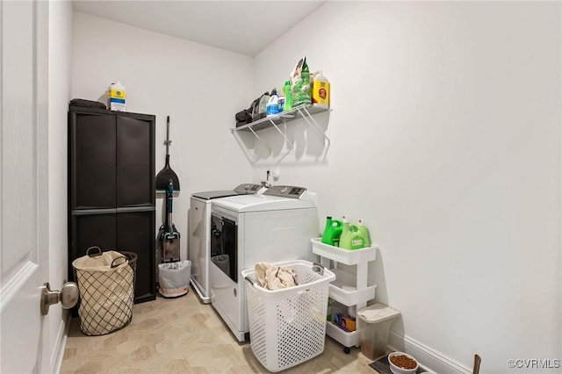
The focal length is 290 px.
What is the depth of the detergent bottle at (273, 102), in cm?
269.7
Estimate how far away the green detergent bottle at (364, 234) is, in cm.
201.2
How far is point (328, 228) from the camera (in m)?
2.11
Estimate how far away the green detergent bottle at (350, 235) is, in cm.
193.5
